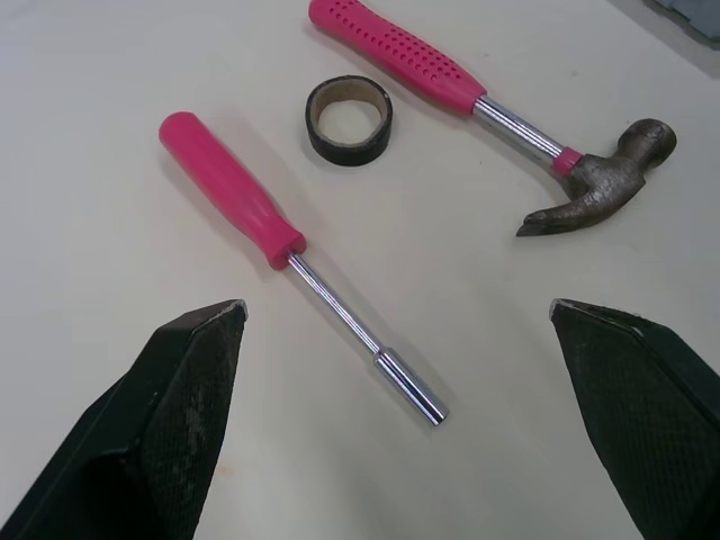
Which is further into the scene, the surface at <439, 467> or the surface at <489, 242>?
The surface at <489, 242>.
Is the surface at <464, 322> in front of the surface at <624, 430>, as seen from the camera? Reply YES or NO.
NO.
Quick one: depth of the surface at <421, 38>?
0.229 m.
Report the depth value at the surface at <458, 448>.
0.166 m.
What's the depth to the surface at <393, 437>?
0.169 m.
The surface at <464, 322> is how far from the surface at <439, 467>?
0.057 m.
